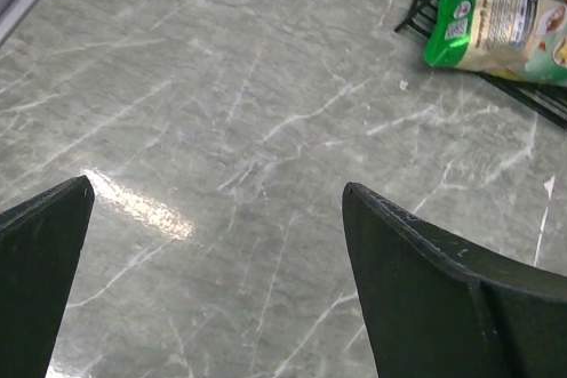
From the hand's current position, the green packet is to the right.
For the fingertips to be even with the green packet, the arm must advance 233 millimeters.
